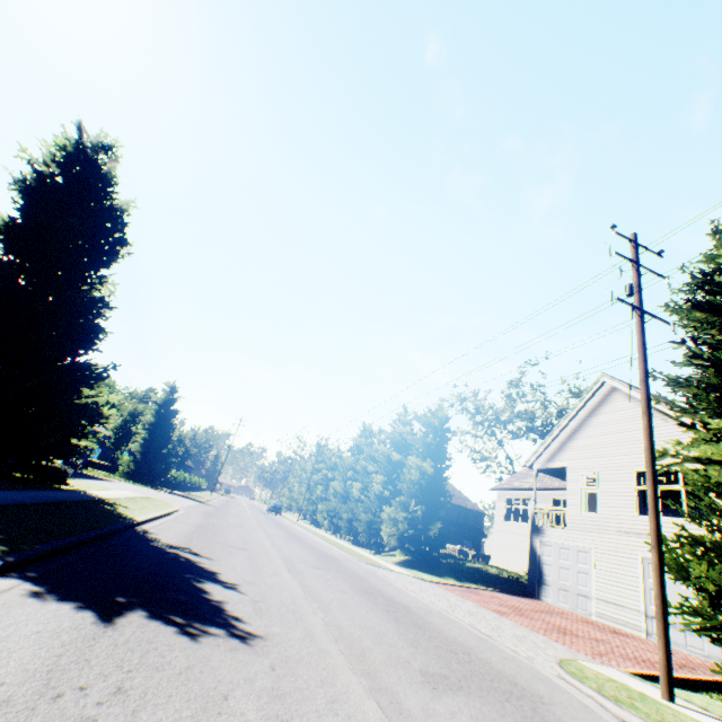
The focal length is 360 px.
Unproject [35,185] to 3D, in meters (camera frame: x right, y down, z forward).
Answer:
(-13.50, -7.27, 14.97)

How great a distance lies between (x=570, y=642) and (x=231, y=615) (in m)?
11.0

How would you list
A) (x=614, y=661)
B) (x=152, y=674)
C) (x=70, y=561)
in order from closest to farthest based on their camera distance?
(x=152, y=674), (x=70, y=561), (x=614, y=661)

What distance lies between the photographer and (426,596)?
12.2 meters

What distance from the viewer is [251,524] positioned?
2217 cm

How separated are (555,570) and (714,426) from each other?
13.3m

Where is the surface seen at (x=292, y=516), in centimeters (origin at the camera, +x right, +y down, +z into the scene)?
(-1164, 2645, 6156)

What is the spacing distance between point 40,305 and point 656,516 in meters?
19.6

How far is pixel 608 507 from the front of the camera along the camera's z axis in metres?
16.6

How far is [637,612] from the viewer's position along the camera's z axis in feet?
46.2

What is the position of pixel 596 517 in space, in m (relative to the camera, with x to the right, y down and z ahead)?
(11.10, 7.37, 17.03)

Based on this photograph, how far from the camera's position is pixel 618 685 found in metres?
6.97

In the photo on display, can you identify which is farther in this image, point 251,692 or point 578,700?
point 578,700

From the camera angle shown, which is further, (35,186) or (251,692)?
(35,186)

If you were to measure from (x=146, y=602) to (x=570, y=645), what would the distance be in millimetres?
11700

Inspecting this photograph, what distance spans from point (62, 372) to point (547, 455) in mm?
23771

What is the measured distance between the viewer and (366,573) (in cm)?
1380

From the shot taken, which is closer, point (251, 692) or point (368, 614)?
point (251, 692)

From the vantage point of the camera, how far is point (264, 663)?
391 centimetres

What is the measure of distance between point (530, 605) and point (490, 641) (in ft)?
34.7

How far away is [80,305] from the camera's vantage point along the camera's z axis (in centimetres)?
1356

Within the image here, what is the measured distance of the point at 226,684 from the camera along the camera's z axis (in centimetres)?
329

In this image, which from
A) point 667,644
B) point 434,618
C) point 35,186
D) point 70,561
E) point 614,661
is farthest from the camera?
point 35,186
